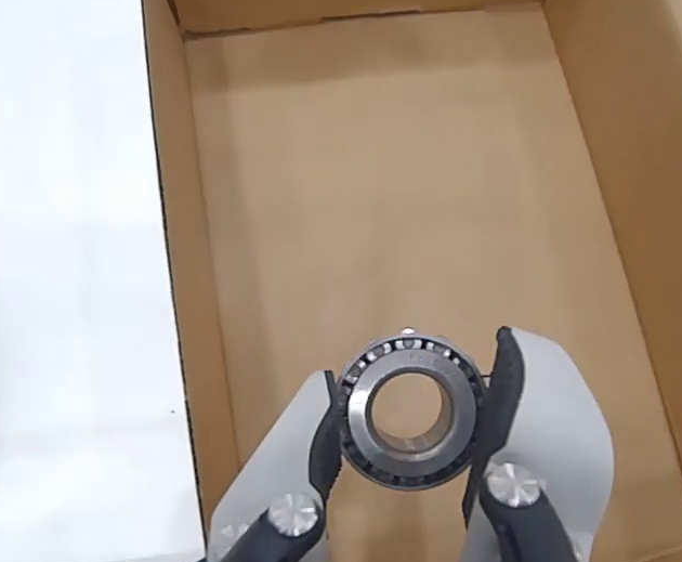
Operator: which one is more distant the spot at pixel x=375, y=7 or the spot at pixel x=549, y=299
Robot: the spot at pixel x=375, y=7
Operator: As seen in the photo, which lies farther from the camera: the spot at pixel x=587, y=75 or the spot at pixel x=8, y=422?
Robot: the spot at pixel x=587, y=75
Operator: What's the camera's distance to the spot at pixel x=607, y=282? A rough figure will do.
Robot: 243 mm
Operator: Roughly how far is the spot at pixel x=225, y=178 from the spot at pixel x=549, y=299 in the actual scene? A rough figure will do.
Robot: 166 mm
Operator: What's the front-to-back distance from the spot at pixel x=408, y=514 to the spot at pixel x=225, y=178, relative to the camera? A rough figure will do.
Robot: 59 mm
